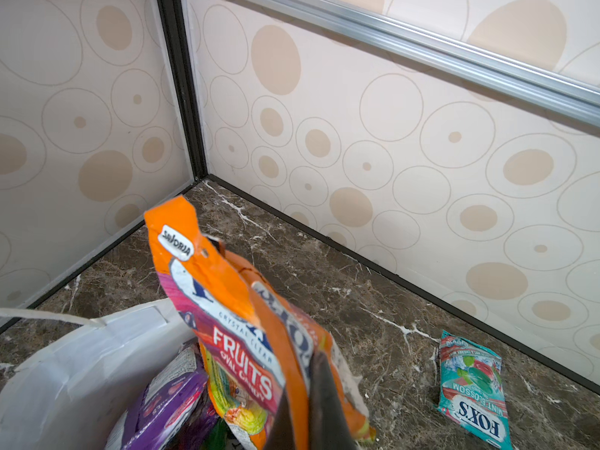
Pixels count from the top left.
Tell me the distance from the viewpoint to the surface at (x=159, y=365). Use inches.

11.3 in

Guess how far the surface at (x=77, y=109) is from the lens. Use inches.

17.2 in

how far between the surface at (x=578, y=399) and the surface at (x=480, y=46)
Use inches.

25.6 in

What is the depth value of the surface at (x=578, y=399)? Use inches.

18.8 in

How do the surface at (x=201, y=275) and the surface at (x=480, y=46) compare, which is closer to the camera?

the surface at (x=201, y=275)

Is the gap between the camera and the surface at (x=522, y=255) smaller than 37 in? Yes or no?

yes

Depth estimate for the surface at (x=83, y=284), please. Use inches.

19.2 in

